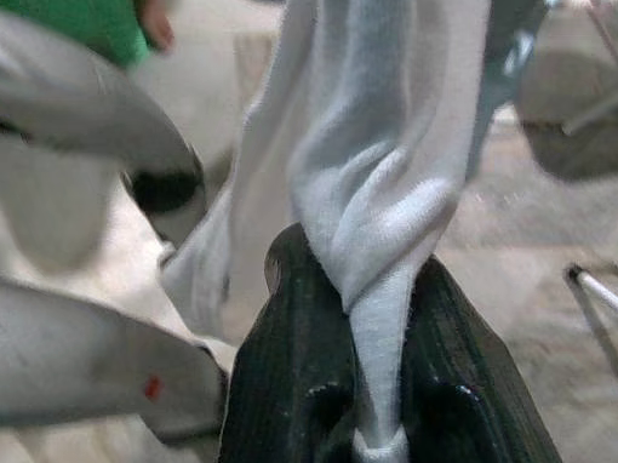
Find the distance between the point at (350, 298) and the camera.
6.4 centimetres.
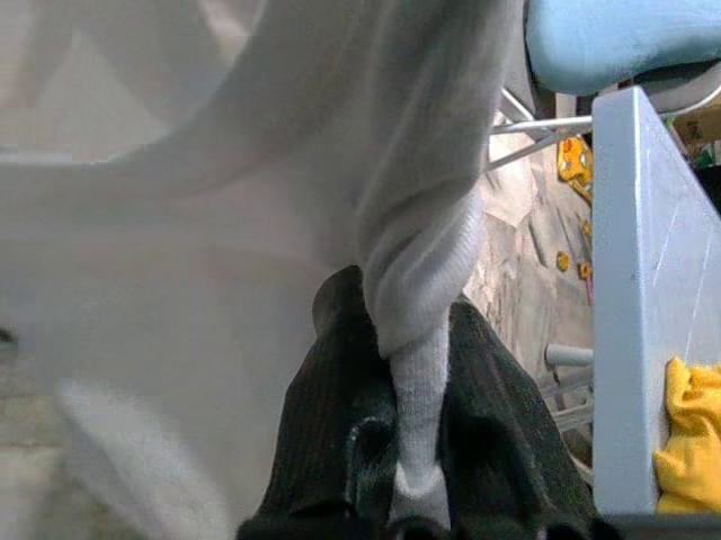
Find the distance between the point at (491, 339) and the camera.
6.8 centimetres.
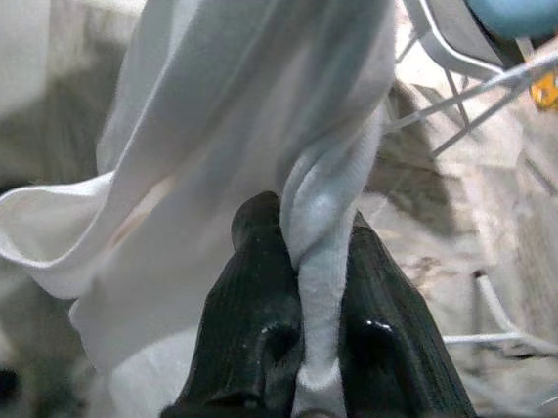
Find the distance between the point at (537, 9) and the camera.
85.0 centimetres.
